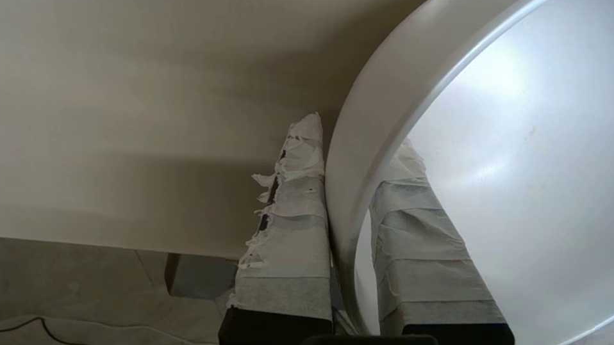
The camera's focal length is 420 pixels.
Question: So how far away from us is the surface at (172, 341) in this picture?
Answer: Around 161.0 cm.

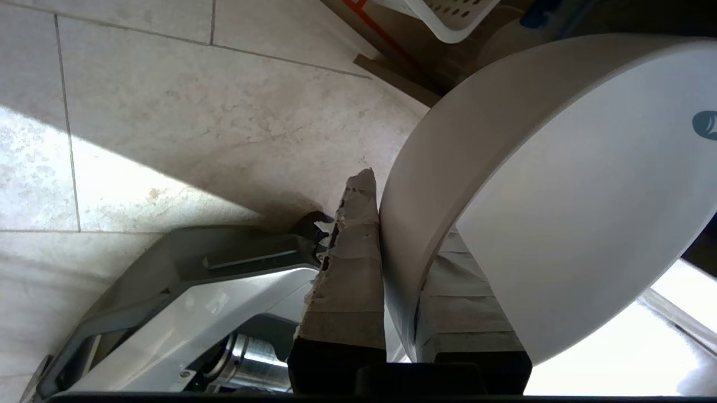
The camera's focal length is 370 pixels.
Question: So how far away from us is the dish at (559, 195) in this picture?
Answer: Around 13.8 cm.

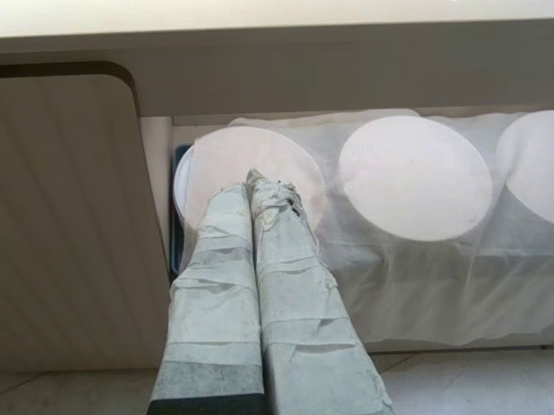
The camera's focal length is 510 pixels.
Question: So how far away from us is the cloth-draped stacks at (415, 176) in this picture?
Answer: Around 85.7 cm.

